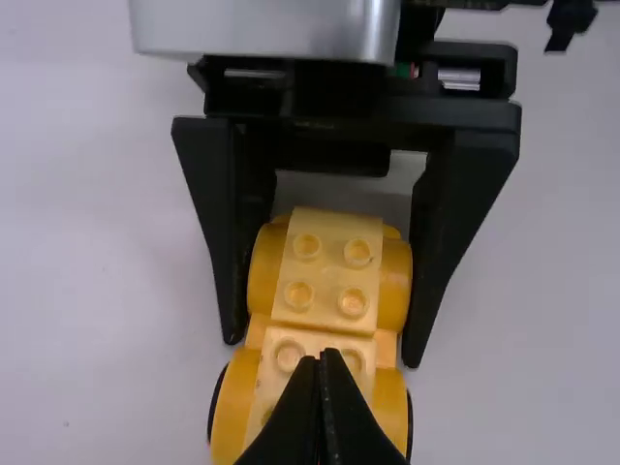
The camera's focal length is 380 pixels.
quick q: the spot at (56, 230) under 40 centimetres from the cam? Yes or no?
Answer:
yes
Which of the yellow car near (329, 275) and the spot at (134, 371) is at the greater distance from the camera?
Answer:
the spot at (134, 371)
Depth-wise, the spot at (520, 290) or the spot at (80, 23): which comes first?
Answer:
the spot at (520, 290)
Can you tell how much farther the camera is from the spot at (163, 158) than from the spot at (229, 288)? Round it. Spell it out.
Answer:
six centimetres
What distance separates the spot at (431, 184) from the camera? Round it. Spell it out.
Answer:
twelve centimetres
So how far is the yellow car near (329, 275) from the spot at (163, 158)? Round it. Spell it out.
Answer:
twelve centimetres
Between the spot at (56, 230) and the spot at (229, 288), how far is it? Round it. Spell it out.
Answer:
ten centimetres
